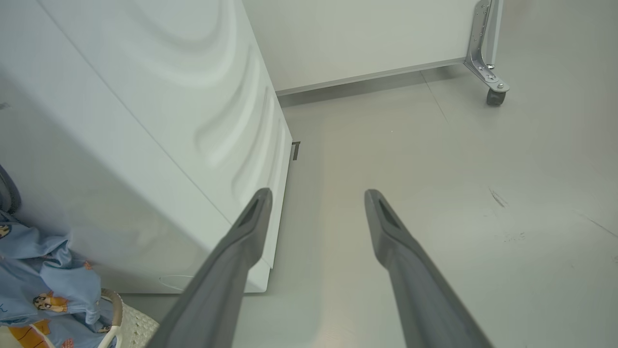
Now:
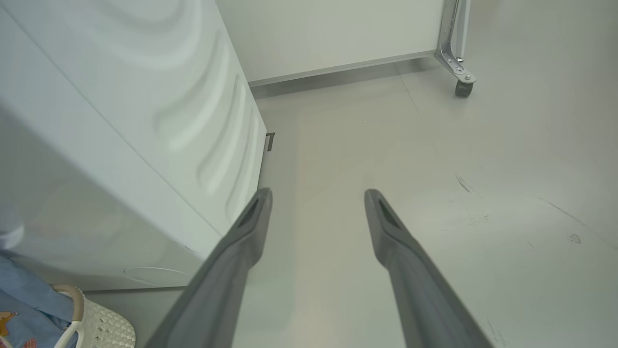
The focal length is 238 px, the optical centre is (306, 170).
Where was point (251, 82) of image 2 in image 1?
[278, 91]
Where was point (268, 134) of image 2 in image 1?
[294, 143]
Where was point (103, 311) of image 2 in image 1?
[138, 315]
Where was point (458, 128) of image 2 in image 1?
[490, 139]
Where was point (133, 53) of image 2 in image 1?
[177, 74]
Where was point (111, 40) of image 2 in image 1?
[159, 63]
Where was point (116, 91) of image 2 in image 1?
[164, 110]
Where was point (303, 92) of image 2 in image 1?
[327, 100]
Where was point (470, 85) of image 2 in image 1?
[503, 94]
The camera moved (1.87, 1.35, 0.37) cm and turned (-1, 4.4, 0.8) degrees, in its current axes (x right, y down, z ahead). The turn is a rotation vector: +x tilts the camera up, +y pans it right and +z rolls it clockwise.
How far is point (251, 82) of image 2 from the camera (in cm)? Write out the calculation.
Match in image 1: (278, 91)
Lens distortion: small
With the camera's turn undone = (278, 91) rotated by (1, -4.4, -0.8) degrees = (258, 86)
Disparity in x = 258 - 251 = 7 px, too small to triangulate
Estimated depth: about 78.8 cm
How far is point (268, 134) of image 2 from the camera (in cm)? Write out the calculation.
Match in image 1: (294, 143)
Lens distortion: small
With the camera's turn undone = (294, 143) rotated by (1, -4.4, -0.8) degrees = (275, 139)
Disparity in x = 275 - 268 = 7 px, too small to triangulate
Estimated depth: about 72.9 cm
